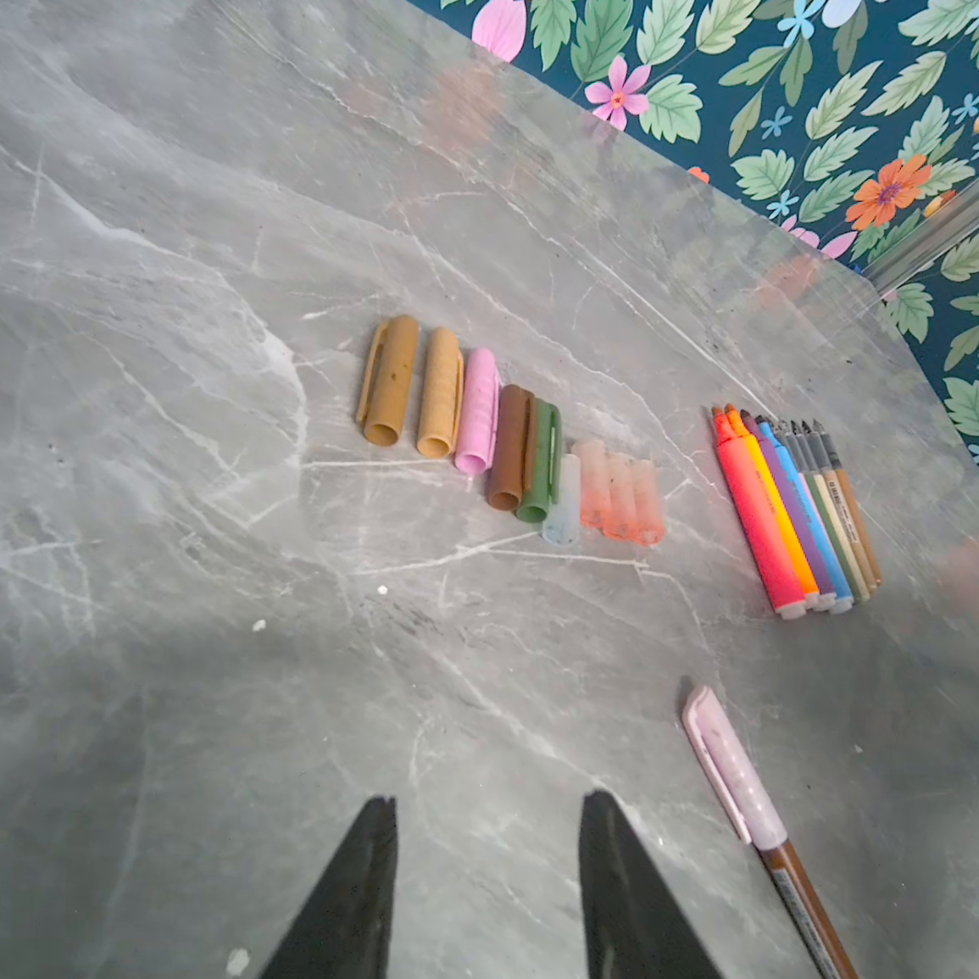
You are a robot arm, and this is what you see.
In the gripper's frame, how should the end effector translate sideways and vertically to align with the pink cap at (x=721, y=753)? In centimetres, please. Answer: Right by 9.2 centimetres, down by 9.6 centimetres
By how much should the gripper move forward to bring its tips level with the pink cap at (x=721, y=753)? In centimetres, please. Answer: 9.8 centimetres
